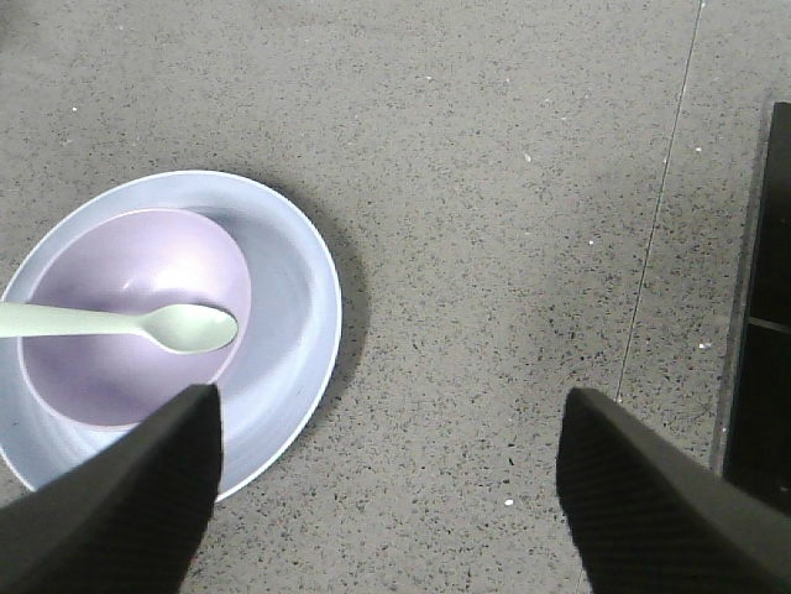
Is the bowl at (143, 260) sitting left or right of the fingertips? Left, judging by the image.
To grab the pale mint-green spoon, do I steer left or right? I'm going with left.
tcp to the pale mint-green spoon along the approach axis, how far 24.0cm in the pointing direction.
